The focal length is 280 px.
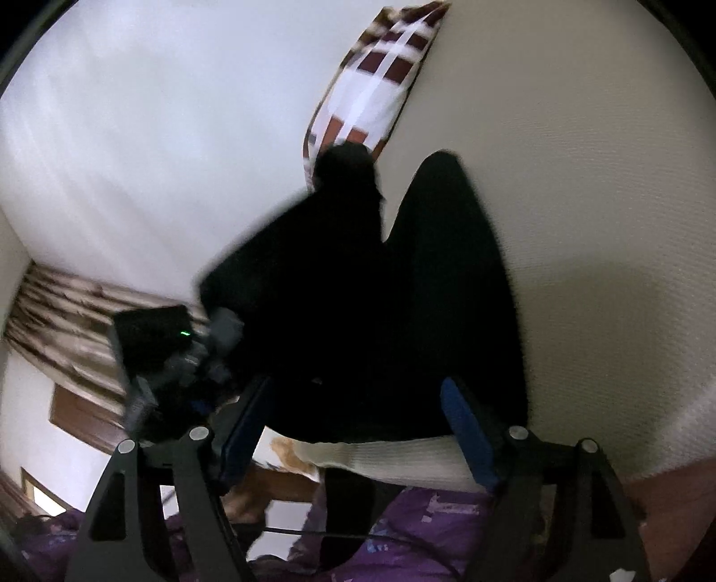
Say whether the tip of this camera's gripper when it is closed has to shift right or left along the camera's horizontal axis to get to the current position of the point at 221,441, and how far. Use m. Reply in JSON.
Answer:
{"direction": "left", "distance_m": 0.042}

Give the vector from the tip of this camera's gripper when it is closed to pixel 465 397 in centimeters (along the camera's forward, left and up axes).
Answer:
(-4.1, -3.7, 0.2)

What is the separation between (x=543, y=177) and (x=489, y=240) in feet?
0.17

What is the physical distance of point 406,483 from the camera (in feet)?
0.57

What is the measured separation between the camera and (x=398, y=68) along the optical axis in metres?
0.33

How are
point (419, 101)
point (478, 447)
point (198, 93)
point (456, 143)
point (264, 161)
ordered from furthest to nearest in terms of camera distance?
point (264, 161), point (198, 93), point (419, 101), point (456, 143), point (478, 447)

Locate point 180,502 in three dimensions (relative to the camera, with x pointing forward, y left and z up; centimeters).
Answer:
(4.1, 4.2, -4.7)

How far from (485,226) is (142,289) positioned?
1653mm

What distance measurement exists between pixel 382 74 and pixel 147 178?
843mm

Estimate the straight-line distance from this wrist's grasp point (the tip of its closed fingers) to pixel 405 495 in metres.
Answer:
0.16

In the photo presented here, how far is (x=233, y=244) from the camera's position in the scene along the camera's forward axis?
96.6 centimetres

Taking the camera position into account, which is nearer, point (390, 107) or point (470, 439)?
point (470, 439)

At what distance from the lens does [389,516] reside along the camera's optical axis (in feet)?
0.65

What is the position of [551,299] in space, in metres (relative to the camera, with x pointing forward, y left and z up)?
(0.104, -0.090, 0.001)

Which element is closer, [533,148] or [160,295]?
[533,148]

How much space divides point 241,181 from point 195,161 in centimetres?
17.3

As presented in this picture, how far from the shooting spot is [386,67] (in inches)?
13.36

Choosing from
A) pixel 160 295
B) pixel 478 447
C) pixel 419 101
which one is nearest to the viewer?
pixel 478 447

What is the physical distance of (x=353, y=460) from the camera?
26.4 centimetres

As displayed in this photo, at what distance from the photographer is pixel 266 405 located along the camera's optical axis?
0.324 ft

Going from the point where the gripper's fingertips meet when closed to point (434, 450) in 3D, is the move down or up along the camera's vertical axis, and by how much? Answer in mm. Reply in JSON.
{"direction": "down", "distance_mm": 59}

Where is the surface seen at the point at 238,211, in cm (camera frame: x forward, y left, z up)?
(83.9, 41.0, 31.0)

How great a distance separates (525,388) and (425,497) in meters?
0.14

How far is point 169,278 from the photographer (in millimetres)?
1128

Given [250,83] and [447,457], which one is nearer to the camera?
[447,457]

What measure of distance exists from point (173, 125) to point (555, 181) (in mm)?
899

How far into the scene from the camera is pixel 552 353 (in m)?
0.10
